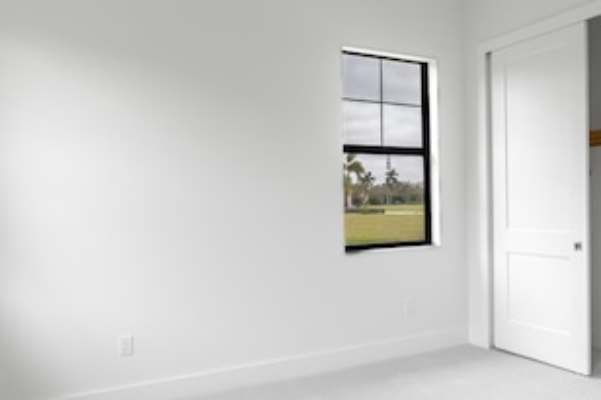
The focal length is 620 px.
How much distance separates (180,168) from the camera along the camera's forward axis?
366cm

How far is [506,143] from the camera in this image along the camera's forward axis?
4.24m

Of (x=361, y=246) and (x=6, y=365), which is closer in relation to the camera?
(x=6, y=365)

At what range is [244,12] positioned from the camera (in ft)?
12.6

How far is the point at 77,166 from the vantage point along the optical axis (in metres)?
3.45

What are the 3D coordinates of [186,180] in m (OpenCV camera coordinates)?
(-0.63, -0.11, 3.67)

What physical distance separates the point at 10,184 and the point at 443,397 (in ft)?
8.30

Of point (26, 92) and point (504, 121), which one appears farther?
point (504, 121)

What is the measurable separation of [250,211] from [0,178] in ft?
4.27

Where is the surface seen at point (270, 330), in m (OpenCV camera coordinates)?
(-0.17, 0.82, 3.90)

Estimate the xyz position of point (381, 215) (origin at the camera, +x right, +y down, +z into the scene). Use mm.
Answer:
(605, 116, 4493)

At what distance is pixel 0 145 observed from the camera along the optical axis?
332cm

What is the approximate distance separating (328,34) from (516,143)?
58.0 inches

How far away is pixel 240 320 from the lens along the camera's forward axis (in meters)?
3.82

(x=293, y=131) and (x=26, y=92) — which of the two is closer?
(x=26, y=92)

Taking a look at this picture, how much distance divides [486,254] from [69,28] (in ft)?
9.89

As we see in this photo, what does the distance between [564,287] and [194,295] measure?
90.4 inches

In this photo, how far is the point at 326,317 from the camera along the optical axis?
409cm

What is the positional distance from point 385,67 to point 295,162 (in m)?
1.09

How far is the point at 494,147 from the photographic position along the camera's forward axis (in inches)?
171

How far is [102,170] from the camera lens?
3.50 m
